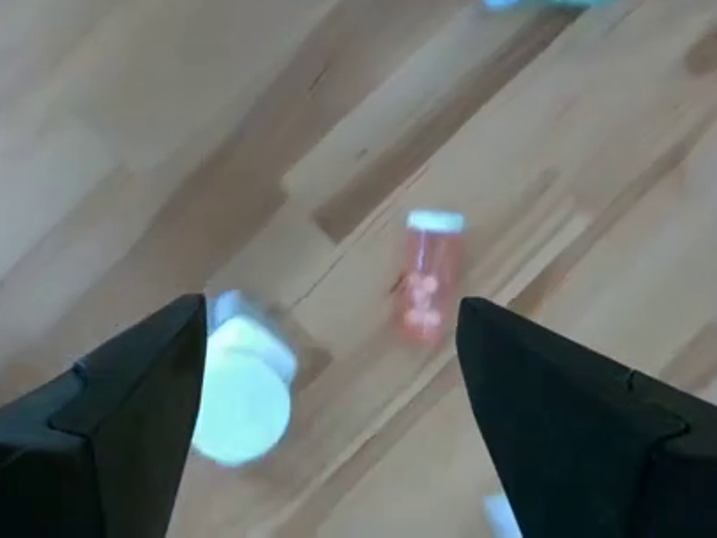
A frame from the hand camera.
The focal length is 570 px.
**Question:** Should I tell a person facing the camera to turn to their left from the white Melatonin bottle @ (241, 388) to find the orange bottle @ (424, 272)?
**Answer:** Yes.

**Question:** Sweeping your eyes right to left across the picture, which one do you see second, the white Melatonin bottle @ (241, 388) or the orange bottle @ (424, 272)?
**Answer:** The white Melatonin bottle.

